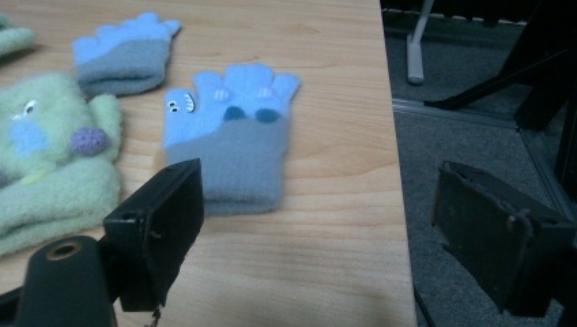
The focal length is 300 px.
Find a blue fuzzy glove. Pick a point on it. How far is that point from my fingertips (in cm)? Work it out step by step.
Where the fingertips would meet: at (311, 180), depth: about 11.2 cm
Blue fuzzy glove: at (121, 56), depth: about 21.5 cm
Ahead = object depth - fingertip depth = 21.5 - 11.2 = 10.3 cm
Right of the fingertips: about -13.0 cm
Down from the fingertips: about -8.5 cm
Total distance = sqrt(ahead^2 + right^2 + down^2) = sqrt(10.3^2 + (-13.0)^2 + (-8.5)^2) = 18.6 cm
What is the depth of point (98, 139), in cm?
14.9
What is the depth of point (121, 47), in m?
0.229
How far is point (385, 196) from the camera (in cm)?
15.1
